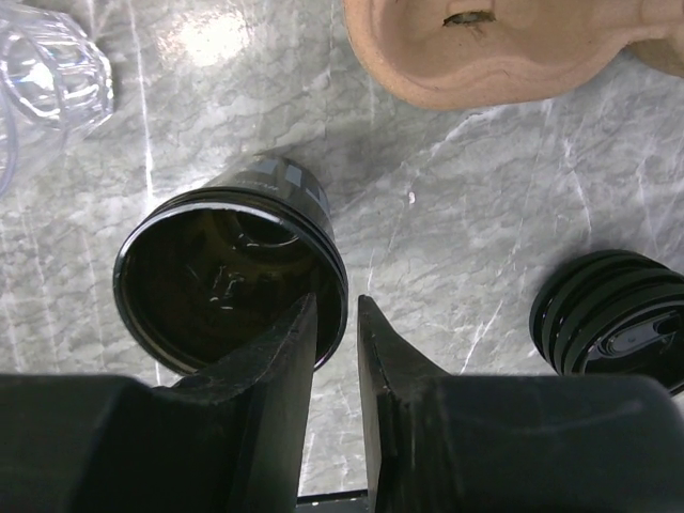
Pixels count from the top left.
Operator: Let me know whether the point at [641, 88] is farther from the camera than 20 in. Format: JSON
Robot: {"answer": false}
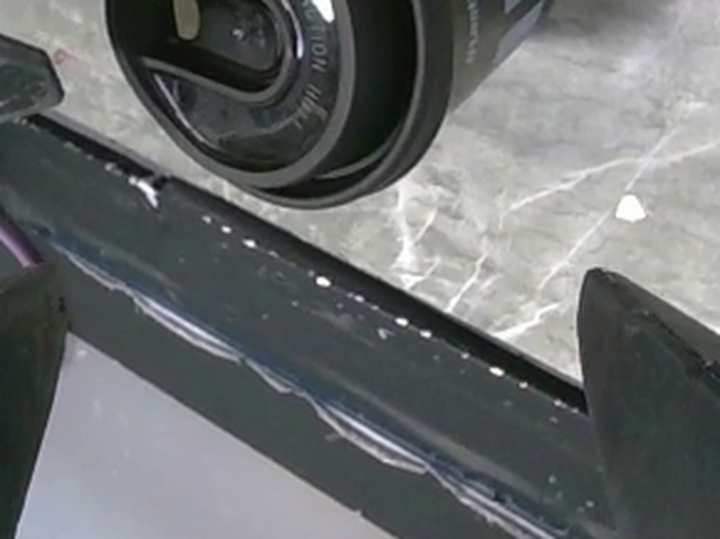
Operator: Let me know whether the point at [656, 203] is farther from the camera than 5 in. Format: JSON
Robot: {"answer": true}
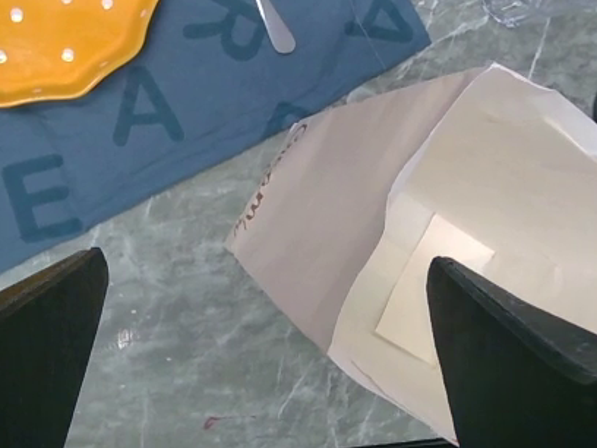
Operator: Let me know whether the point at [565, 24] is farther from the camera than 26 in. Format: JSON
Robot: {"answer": false}
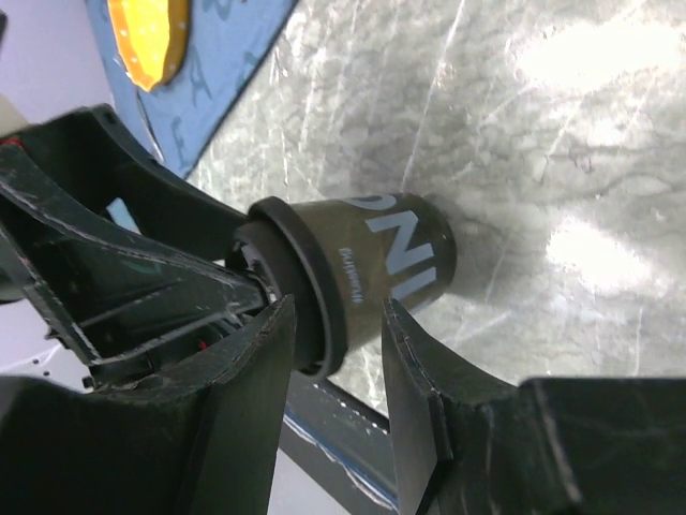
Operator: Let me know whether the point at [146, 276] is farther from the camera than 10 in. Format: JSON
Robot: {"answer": false}
